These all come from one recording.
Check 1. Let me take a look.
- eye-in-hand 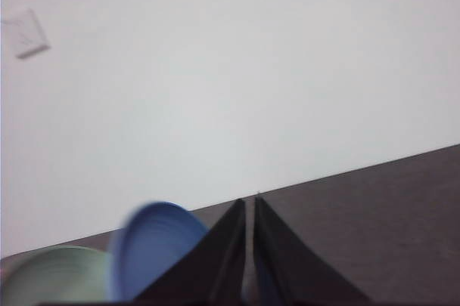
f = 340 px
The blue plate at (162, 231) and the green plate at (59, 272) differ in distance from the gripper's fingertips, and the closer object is the blue plate.
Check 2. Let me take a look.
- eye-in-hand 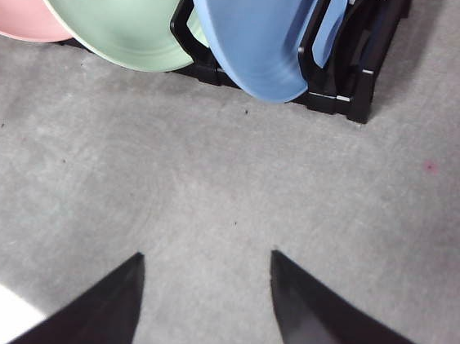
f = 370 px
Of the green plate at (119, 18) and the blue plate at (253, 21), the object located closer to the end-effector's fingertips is the blue plate.
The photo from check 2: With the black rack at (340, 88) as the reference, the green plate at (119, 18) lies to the left in the picture.
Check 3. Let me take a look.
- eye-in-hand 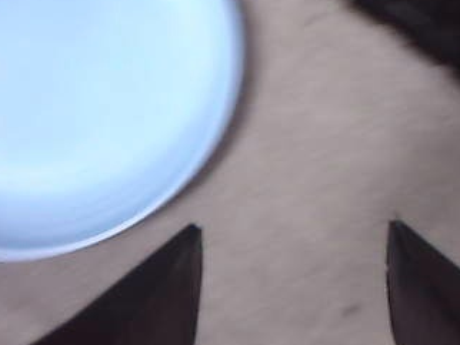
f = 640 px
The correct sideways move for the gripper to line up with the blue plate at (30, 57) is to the left.
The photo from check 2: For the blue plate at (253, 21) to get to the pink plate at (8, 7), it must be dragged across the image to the left.
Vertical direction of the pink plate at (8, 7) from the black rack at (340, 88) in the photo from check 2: up
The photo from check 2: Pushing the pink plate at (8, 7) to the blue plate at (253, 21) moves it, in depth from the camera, closer
